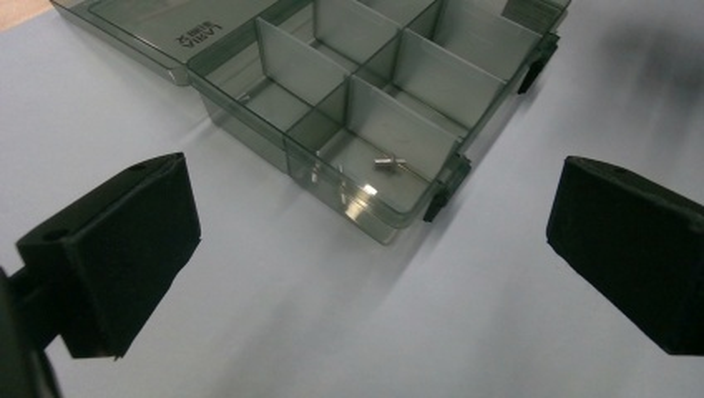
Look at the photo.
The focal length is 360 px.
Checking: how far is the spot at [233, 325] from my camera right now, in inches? 6.1 inches.
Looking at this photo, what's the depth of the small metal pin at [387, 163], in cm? 19.8 centimeters.
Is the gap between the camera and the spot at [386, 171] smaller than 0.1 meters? No.
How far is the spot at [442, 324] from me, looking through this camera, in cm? 16.2 centimeters.
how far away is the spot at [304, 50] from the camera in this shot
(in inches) 7.3 inches.
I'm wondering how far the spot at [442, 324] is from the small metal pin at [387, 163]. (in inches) 3.4 inches.
